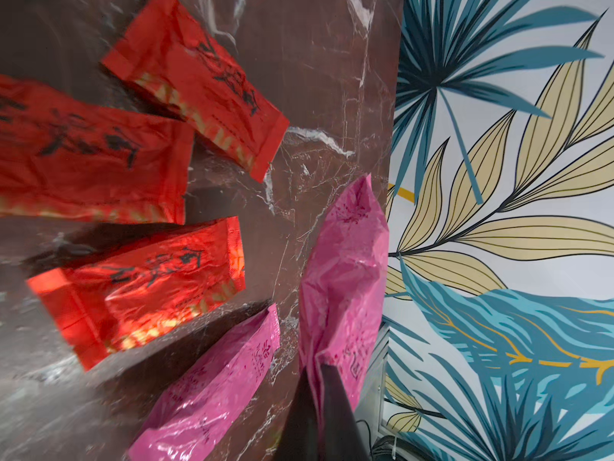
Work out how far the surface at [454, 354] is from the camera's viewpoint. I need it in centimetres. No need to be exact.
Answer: roughly 50cm
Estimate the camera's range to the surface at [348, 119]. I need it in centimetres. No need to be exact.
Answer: roughly 32cm
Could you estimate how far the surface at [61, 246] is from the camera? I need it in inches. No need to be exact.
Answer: roughly 5in
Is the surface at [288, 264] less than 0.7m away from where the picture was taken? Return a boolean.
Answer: true
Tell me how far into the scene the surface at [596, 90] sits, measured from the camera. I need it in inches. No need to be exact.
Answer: roughly 12in
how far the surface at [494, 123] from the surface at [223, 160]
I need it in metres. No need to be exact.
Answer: roughly 0.41m
